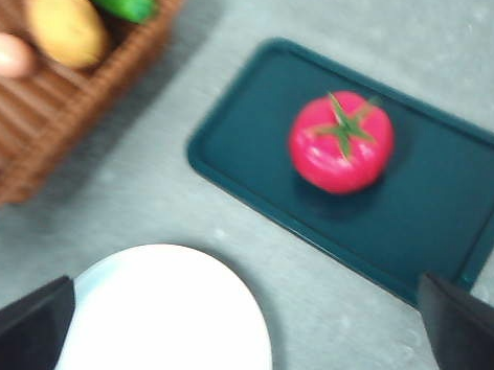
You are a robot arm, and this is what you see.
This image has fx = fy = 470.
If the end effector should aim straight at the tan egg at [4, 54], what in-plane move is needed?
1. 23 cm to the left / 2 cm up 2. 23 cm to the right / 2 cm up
1
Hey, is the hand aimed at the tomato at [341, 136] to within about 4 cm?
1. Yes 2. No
2
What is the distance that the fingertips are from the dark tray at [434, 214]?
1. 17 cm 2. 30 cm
2
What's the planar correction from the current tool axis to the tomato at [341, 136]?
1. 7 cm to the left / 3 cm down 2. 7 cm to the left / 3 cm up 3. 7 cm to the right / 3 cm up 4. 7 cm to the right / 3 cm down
4
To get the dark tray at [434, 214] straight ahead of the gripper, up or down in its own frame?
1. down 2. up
1
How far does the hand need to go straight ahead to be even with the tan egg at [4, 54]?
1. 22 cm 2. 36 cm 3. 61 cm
2
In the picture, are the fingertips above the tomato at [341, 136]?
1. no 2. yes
1
